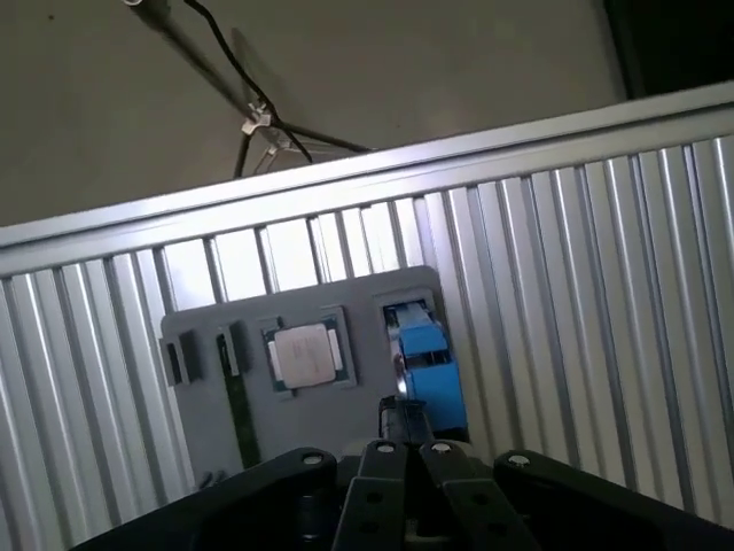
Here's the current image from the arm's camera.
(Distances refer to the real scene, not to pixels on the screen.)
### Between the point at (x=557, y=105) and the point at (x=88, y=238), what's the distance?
approx 111.2 centimetres

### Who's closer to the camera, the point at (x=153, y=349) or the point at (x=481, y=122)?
The point at (x=153, y=349).

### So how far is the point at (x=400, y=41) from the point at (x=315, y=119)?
I'd say 29.2 centimetres.

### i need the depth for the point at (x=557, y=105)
Estimated at 111.9 centimetres.

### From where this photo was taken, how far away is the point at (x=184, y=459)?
34.2 centimetres or so.

